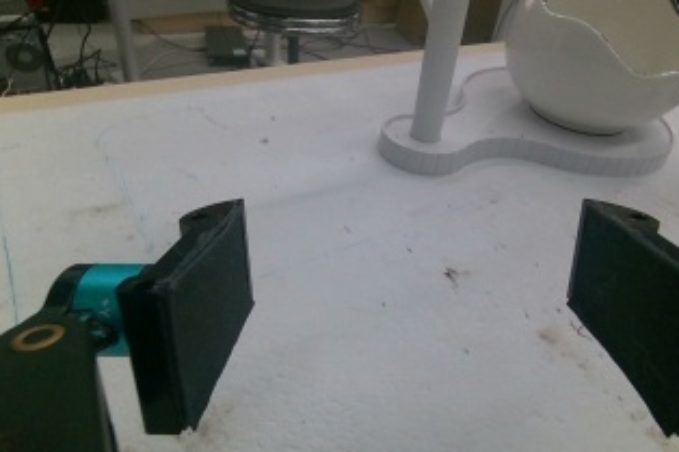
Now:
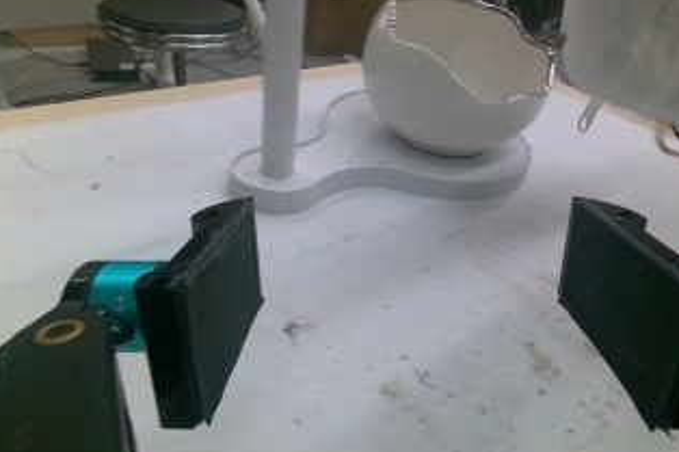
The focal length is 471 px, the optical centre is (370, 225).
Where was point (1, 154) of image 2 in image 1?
[186, 111]
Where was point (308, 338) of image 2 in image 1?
[467, 283]
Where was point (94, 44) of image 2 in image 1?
[211, 31]
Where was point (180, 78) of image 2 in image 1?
[294, 61]
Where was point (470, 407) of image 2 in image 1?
hidden
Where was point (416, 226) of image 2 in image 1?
[558, 196]
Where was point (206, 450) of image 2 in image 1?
[389, 363]
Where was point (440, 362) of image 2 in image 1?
hidden
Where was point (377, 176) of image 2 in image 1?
[517, 147]
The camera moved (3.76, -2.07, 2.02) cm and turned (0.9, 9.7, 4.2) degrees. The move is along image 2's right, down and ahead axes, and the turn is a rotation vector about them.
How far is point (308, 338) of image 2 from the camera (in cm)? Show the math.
In image 1: (467, 283)
Lens distortion: small
Without the rotation = (467, 283) rotated by (-0.9, -9.7, -4.2) degrees = (390, 285)
Disparity in x = 390 - 308 = 82 px
Pixels from centre = 390 - 370 = 20 px
Depth = (focal length × move right - pixels from centre × move ahead) / disparity = (471 × 3.76 - 20 × 2.02) / 82 = (1770.96 - 40.4) / 82 = 1730.56 / 82 = 21.1 cm
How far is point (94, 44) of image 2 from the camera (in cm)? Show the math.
In image 1: (211, 31)
Lens distortion: small
Without the rotation = (211, 31) rotated by (-0.9, -9.7, -4.2) degrees = (102, 41)
Disparity in x = 102 - 94 = 8 px, too small to triangulate
Depth ≈ 203.0 cm
